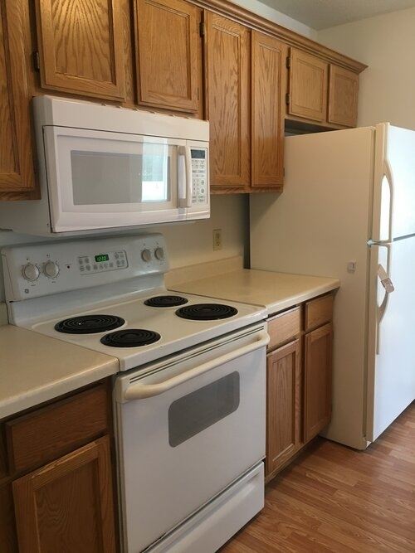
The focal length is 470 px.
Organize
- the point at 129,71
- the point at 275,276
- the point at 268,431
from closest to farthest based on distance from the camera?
the point at 129,71 → the point at 268,431 → the point at 275,276

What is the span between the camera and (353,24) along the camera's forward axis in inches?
121

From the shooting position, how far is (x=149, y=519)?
1.46m

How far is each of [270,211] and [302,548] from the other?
1628mm

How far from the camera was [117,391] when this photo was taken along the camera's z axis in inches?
52.4

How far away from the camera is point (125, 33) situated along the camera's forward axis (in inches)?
64.0

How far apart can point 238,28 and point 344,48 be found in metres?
1.36

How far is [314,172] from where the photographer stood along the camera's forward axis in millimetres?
2400

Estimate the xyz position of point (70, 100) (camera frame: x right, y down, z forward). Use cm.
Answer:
(-42, -54, 145)

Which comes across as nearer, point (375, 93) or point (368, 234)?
point (368, 234)

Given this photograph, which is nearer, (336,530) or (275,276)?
(336,530)

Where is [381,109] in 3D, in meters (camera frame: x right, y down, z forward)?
(1.12, -1.08, 3.02)

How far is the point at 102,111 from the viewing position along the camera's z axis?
1500mm

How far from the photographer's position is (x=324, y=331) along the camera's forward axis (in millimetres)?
2375

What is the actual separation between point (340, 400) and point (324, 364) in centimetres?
24

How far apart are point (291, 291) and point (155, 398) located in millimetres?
972

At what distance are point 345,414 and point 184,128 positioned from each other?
1672 millimetres

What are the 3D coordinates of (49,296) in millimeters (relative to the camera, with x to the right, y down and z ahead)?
(-581, 73, 1731)

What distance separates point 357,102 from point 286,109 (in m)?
0.91

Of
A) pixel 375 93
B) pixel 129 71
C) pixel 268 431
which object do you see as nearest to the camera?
pixel 129 71

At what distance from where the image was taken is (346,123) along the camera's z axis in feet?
9.74

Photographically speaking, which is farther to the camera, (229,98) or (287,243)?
(287,243)

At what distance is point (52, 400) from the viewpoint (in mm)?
1195
